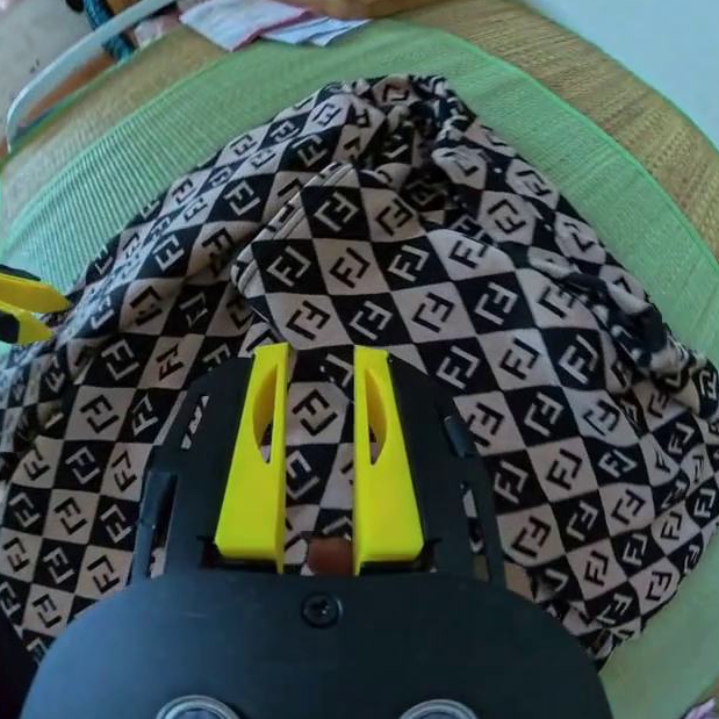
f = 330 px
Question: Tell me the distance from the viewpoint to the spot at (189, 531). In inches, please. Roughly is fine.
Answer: I'd estimate 2 in.

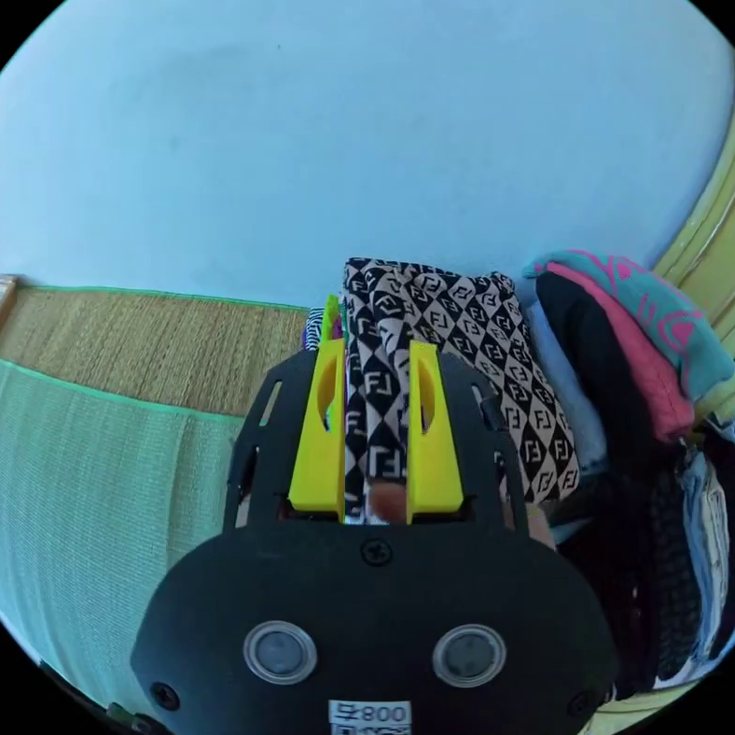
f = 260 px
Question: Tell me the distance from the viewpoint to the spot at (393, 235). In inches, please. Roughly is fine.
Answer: I'd estimate 19 in.

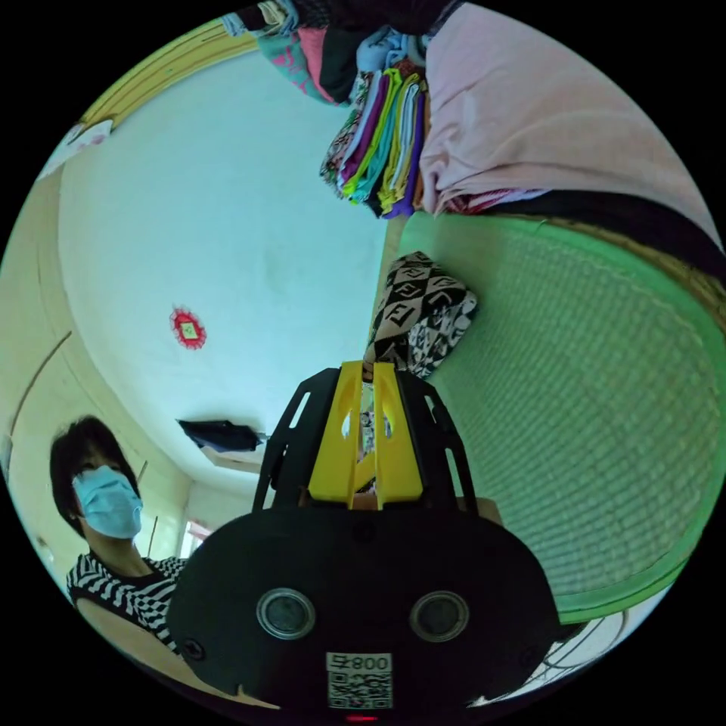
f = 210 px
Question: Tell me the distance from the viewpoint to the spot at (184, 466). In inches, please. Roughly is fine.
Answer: I'd estimate 114 in.

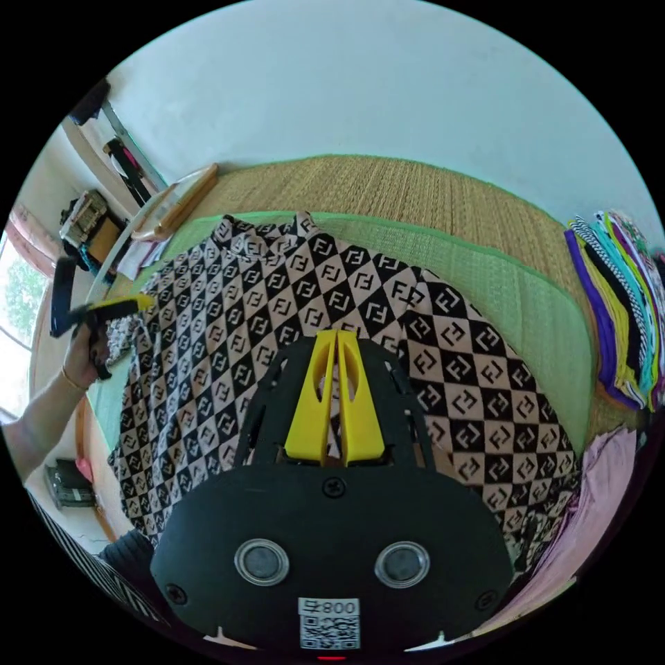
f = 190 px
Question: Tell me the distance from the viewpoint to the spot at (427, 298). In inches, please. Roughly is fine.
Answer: I'd estimate 10 in.

